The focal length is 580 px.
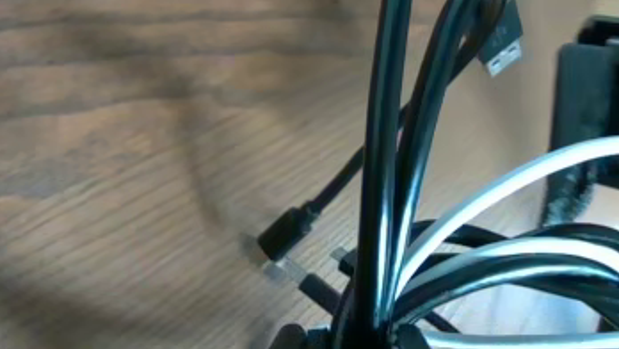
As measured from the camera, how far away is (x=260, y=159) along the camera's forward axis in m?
0.242

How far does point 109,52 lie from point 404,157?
13.2cm

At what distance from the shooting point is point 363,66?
1.036 feet

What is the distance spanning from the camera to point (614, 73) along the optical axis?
7.95 inches

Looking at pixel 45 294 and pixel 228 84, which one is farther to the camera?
pixel 228 84

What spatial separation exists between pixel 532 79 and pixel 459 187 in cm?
24.2

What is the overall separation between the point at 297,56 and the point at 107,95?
10.5cm

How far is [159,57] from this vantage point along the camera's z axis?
207mm

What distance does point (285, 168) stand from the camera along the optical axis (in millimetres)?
253

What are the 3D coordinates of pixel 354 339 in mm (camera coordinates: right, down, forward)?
(7, 24, 86)

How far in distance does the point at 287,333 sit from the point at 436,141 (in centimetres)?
30.8

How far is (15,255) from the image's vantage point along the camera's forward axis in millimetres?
162

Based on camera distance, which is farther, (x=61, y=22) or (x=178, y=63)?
(x=178, y=63)

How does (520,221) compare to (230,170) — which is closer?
(230,170)

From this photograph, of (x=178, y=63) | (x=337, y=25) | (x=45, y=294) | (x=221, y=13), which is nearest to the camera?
(x=45, y=294)

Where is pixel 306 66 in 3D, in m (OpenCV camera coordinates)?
(-0.001, -0.051, 0.274)

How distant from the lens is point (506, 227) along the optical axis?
447 millimetres

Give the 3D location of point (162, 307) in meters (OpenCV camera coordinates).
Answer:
(-0.048, 0.043, 0.196)

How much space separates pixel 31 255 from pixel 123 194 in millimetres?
34

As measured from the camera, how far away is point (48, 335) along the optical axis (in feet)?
0.545

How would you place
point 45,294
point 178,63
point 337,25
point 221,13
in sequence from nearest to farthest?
1. point 45,294
2. point 178,63
3. point 221,13
4. point 337,25

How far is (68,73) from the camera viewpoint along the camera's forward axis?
180 mm
